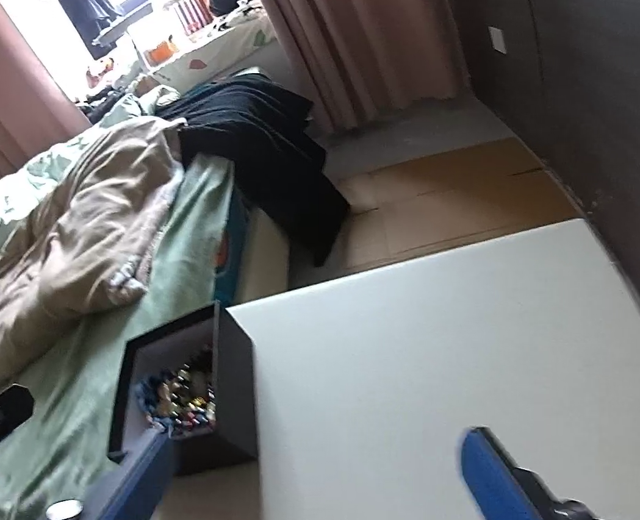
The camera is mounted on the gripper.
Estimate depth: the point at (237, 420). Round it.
24 cm

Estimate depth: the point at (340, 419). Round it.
24 cm

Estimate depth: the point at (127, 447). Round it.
24 cm

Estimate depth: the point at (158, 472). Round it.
9 cm

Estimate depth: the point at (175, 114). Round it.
110 cm

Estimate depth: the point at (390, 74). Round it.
141 cm

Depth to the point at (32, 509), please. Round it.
26 cm

